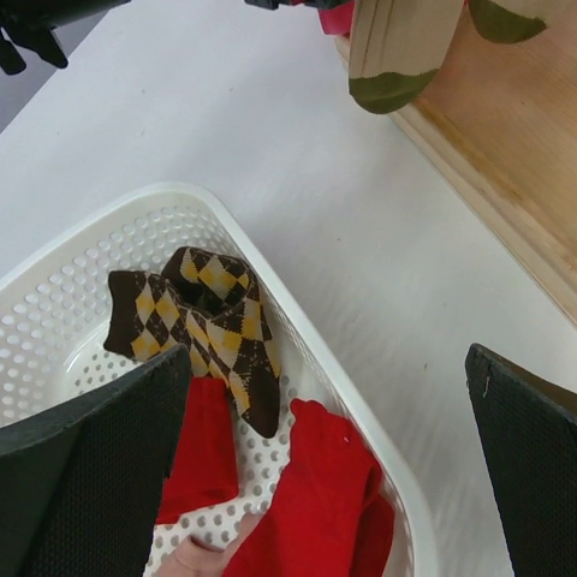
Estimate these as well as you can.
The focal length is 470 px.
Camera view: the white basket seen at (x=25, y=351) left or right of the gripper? The answer is left.
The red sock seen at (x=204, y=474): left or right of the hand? Left.
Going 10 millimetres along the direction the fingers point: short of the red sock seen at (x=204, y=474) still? yes
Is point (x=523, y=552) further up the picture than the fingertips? No.
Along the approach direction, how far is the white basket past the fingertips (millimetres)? Still 128 millimetres.
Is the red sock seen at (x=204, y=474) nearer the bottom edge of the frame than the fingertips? Yes.
